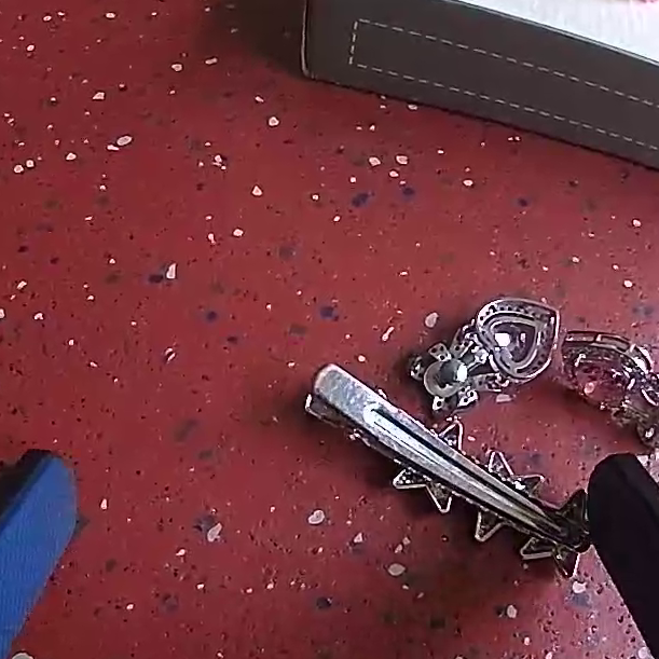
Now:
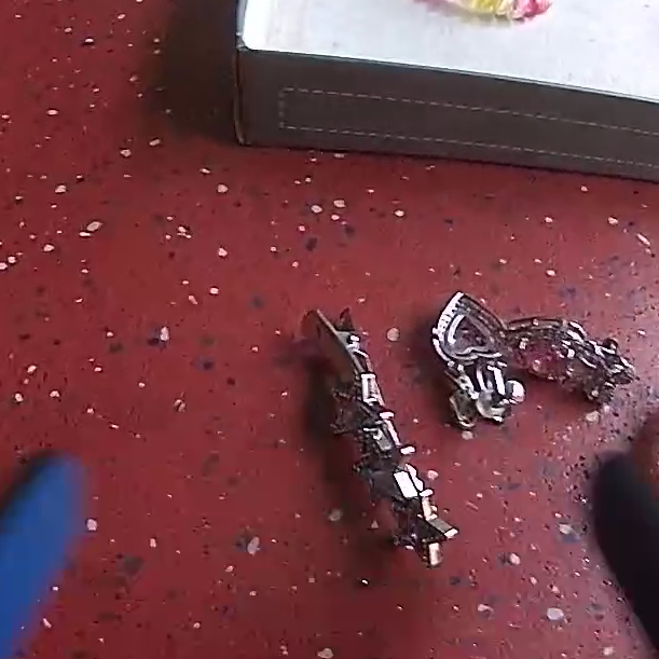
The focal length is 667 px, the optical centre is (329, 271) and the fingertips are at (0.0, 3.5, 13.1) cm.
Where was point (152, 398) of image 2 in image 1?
[142, 341]
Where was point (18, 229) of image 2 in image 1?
[45, 132]
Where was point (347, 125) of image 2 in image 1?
[426, 73]
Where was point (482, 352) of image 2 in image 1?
[530, 361]
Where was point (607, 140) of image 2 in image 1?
out of view
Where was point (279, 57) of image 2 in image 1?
out of view
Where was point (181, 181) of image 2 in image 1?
[231, 107]
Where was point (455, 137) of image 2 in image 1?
[547, 109]
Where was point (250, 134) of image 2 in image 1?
[316, 66]
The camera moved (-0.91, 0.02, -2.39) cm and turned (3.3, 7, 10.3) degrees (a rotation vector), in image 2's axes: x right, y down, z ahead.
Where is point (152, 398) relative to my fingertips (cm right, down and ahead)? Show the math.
Same point in image 1: (142, 341)
Lens distortion: small
Without the rotation = (142, 341) rotated by (-3.3, -7, -10.3) degrees = (69, 425)
Disparity in x = 69 − 152 = -83 px
Pixels from centre = 69 − 329 = -260 px
Depth = (focal length × move right − pixels from centre × move ahead) ÷ disparity = (667 × (-0.91) − (-260) × (-2.39)) ÷ (-83) = (-606.97 − 621.4) ÷ (-83) = -1228.37 ÷ (-83) = 14.8 cm
Right of the camera ≈ -4.1 cm
Down from the camera ≈ 2.9 cm
Offset = (right, down, depth) − fingertips = (-4.1, 2.9, 14.8) − (0.0, 3.5, 13.1) = (-4.1, -0.6, 1.7) cm
Between the fingers? no
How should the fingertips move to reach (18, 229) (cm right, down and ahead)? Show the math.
Same point in image 1: (45, 132)
Lens distortion: large, but it mostly cancels out here
Without the rotation = (45, 132) rotated by (-3.3, -7, -10.3) degrees = (-72, 227)
Disparity in x = -72 − 18 = -90 px
Pixels from centre = -72 − 329 = -401 px
Depth = (focal length × move right − pixels from centre × move ahead) ÷ disparity = (667 × (-0.91) − (-401) × (-2.39)) ÷ (-90) = (-606.97 − 958.39) ÷ (-90) = -1565.36 ÷ (-90) = 17.4 cm
Right of the camera ≈ -8.9 cm
Down from the camera ≈ -1.2 cm
Offset = (right, down, depth) − fingertips = (-8.9, -1.2, 17.4) − (0.0, 3.5, 13.1) = (-8.9, -4.7, 4.3) cm
Between the fingers? no
